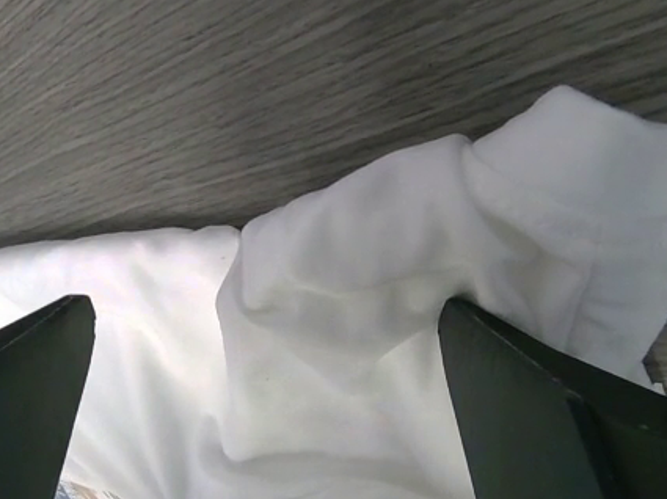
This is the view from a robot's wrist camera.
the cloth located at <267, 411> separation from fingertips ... 6 cm
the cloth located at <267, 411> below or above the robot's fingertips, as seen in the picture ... below
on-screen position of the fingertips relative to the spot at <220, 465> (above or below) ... above
